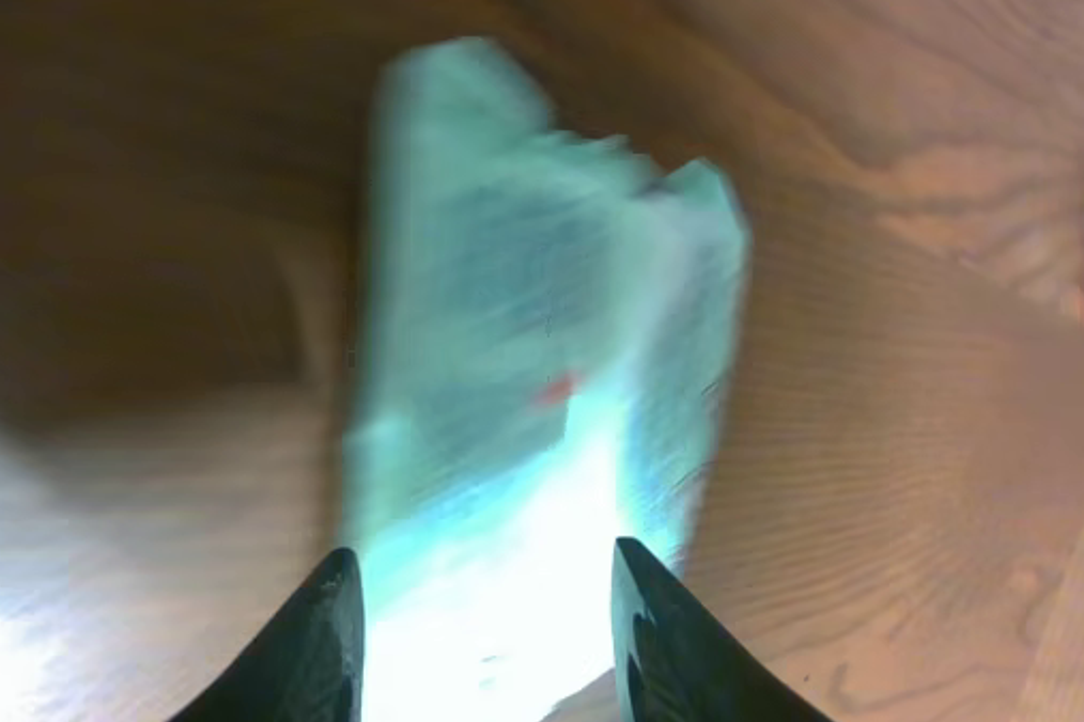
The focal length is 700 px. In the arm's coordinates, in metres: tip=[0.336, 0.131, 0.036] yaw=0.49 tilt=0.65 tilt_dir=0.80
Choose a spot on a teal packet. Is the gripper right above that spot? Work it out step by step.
Teal packet: pixel (556, 259)
Going straight down, the gripper lands at: (334, 492)
Error right in the image ~ 0.049 m
Error up in the image ~ 0.041 m
Image right, in the arm's axes = (cos(yaw), sin(yaw)) = (cos(0.49), sin(0.49)) = (0.882, 0.471)
Image up, in the arm's axes = (-sin(yaw), cos(yaw)) = (-0.471, 0.882)
Move = error right * image right + error up * image up = 0.049 * (0.882, 0.471) + 0.041 * (-0.471, 0.882) = (0.024, 0.059) m
New position = tip + move = (0.336, 0.131) + (0.024, 0.059) = (0.360, 0.190) m
Distance to move = sqrt(0.024**2 + 0.059**2) = 0.064 m
Lined up (within 0.02 m)? 0.064 >= 0.02, so no
